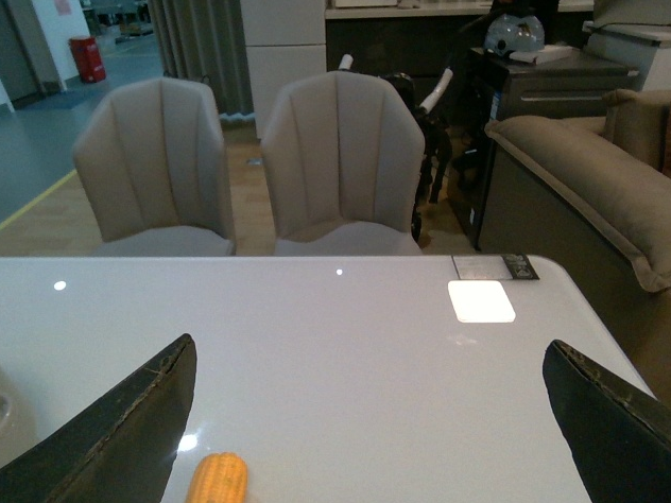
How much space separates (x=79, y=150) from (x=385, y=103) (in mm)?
785

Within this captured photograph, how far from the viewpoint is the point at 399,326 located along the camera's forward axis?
641mm

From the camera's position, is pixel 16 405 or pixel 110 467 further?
pixel 16 405

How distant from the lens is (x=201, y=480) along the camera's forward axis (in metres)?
0.37

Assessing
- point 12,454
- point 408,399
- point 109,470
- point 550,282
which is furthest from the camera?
point 550,282

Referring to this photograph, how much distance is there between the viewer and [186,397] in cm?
9.2

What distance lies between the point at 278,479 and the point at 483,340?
13.69 inches

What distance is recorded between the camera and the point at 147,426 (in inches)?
3.02

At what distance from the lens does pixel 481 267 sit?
2.533 ft

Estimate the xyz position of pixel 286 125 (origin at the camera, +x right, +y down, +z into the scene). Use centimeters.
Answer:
(-12.2, -31.3, 105.4)

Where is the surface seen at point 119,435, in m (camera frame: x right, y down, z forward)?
(-0.036, 0.031, 0.069)

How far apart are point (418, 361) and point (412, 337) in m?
0.05

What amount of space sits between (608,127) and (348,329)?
4.293ft

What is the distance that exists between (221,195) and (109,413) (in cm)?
110.1

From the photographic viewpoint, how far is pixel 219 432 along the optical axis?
0.48m

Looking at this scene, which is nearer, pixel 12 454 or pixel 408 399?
pixel 12 454

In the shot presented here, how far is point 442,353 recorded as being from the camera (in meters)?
0.59

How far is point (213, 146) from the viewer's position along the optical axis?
3.553ft

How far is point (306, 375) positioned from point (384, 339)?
5.16 inches

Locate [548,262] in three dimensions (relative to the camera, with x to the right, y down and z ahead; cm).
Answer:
(40.0, 2.1, 79.0)

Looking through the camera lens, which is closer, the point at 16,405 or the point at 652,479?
the point at 652,479

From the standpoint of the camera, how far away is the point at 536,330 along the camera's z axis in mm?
630

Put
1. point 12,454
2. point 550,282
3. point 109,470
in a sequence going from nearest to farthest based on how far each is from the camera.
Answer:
point 109,470 < point 12,454 < point 550,282
